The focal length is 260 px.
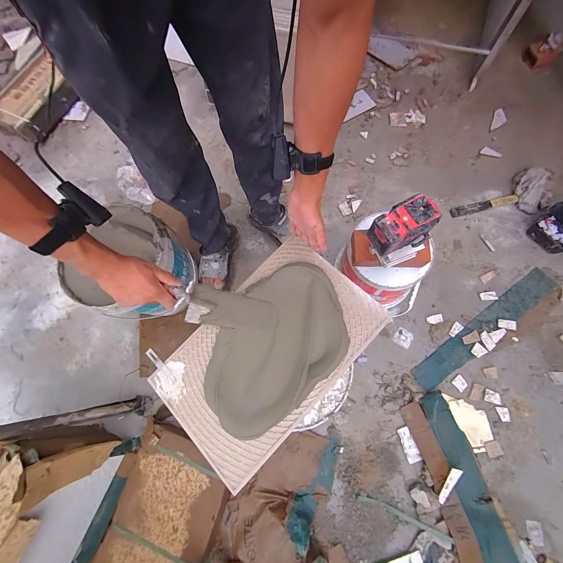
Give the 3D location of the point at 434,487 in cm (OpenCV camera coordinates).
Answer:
(46.7, 62.9, 80.1)

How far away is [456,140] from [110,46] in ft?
4.654

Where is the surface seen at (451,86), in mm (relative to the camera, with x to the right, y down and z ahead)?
(825, -944, 1272)

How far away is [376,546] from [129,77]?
1.272 m

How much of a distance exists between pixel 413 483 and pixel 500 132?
153.4 centimetres

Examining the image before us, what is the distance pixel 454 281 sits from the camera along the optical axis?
1050 millimetres

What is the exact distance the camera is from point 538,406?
34.19 inches

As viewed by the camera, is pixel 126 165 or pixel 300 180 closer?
pixel 300 180

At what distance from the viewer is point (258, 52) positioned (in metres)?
0.505

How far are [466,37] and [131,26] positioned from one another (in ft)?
5.839

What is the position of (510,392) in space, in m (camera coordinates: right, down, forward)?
(0.788, 0.383, 0.904)

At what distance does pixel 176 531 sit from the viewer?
2.536ft

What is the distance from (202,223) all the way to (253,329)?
47.6cm

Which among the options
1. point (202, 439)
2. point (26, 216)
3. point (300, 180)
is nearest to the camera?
point (26, 216)

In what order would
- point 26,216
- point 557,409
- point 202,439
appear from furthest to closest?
point 557,409, point 202,439, point 26,216

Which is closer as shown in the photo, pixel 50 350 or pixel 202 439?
pixel 202 439

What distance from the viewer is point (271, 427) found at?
525mm

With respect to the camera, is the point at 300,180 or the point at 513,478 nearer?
the point at 300,180

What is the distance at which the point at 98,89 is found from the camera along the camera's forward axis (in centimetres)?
43.6

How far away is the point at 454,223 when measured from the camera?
44.07 inches

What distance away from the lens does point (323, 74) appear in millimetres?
324

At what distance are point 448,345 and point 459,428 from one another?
10.57 inches

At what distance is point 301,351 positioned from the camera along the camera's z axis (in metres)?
0.553
